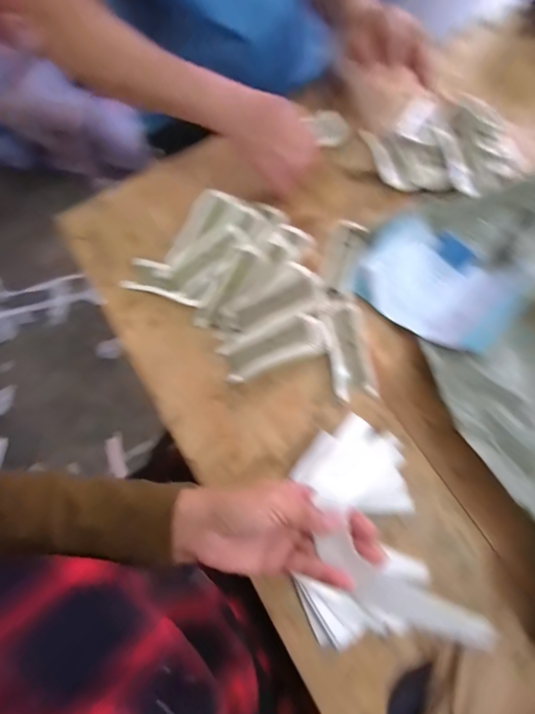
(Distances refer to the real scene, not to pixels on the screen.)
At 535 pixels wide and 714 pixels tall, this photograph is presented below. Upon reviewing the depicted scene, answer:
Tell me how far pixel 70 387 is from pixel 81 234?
38.23 inches

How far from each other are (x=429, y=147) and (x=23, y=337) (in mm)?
1338

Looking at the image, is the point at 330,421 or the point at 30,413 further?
the point at 30,413

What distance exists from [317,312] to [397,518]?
250mm

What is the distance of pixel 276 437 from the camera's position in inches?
16.25

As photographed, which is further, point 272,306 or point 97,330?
point 97,330

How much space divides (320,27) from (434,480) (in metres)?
0.809

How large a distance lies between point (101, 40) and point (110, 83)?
0.044 m

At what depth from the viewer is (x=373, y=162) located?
486 mm

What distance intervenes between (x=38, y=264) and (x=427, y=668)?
1.553 meters

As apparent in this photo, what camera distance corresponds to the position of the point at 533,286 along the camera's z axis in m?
0.427

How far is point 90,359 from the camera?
1291 millimetres

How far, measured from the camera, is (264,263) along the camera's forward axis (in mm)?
422

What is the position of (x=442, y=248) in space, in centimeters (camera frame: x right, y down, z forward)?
(23.0, -14.3, 45.7)

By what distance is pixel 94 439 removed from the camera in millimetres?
1135

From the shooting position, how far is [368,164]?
48.5cm

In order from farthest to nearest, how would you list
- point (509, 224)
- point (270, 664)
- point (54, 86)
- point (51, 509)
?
point (54, 86) → point (509, 224) → point (270, 664) → point (51, 509)

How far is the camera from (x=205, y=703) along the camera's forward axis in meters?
0.211

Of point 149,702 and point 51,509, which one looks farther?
point 51,509

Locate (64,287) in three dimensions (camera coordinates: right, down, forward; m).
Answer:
(-0.737, -0.254, 1.259)

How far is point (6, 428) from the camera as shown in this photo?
1.215 meters

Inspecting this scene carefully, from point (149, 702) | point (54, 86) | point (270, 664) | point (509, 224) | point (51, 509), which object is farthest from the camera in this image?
point (54, 86)

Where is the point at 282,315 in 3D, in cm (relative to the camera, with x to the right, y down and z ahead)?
(1.8, -5.1, 42.1)
